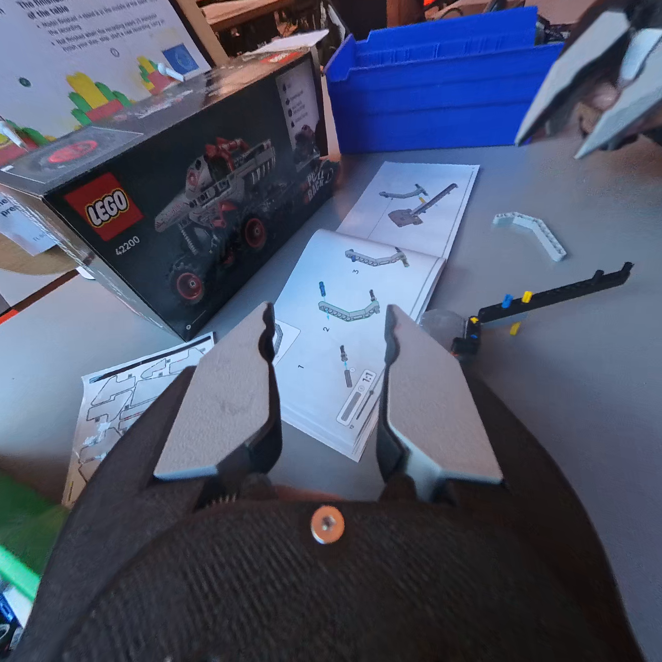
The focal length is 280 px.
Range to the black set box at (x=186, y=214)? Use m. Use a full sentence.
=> The depth of the black set box at (x=186, y=214) is 0.213 meters.
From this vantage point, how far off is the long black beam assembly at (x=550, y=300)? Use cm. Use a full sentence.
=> Seen from the camera, the long black beam assembly at (x=550, y=300) lies at a depth of 19.8 centimeters.
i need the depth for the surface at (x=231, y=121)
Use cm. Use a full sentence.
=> The camera sees the surface at (x=231, y=121) at a depth of 21.7 centimeters.
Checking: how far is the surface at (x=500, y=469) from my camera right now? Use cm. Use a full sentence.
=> In camera coordinates, the surface at (x=500, y=469) has a depth of 6.2 centimeters.
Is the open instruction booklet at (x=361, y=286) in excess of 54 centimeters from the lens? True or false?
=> False
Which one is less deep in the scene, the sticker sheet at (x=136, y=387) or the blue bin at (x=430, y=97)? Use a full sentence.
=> Between the blue bin at (x=430, y=97) and the sticker sheet at (x=136, y=387), the nearer to the camera turns out to be the sticker sheet.
